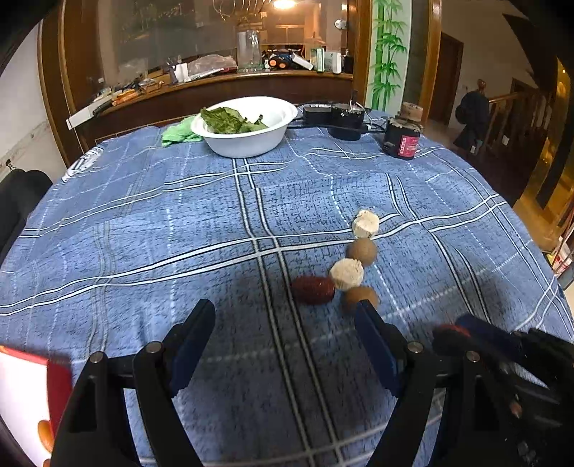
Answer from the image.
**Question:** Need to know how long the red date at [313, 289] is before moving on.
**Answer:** 2.8 centimeters

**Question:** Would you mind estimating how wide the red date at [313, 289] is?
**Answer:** 1.9 centimeters

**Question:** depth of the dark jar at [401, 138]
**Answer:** 26.0 centimeters

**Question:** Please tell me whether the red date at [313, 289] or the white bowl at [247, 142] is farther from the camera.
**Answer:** the white bowl

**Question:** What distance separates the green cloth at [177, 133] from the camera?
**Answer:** 32.6 centimeters

